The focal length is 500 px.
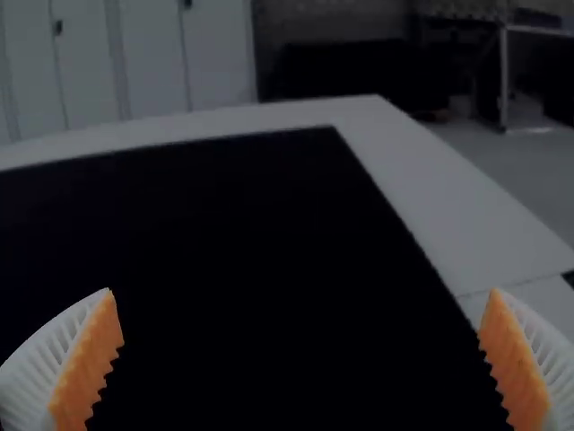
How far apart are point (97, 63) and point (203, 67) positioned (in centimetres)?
75.8

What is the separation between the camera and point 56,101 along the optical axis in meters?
3.057

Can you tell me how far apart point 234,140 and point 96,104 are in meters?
2.737

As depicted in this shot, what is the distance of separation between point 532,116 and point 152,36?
9.063ft

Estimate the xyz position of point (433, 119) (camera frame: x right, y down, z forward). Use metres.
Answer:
(0.931, -0.698, 3.129)

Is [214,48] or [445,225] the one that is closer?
[445,225]

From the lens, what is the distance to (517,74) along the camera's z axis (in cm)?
305.5

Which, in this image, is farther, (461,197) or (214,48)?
(214,48)

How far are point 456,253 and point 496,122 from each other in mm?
2831

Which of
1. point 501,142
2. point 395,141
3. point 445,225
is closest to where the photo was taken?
point 445,225

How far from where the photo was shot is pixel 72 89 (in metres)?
3.045

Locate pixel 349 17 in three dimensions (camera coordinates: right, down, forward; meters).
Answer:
(0.412, -1.532, 3.365)

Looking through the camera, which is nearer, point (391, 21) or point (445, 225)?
point (445, 225)

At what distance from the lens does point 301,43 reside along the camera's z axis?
10.864ft

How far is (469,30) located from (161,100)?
2315 millimetres

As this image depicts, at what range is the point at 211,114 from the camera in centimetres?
105.2

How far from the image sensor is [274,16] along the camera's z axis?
10.755 ft

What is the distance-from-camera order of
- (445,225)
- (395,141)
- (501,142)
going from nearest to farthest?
(445,225)
(395,141)
(501,142)

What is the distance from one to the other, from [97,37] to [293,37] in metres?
1.425

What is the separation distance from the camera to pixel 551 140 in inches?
108.67

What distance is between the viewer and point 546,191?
2.122 metres

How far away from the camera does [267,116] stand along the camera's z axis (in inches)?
39.67

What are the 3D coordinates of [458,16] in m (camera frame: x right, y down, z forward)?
(1.235, -1.556, 3.210)
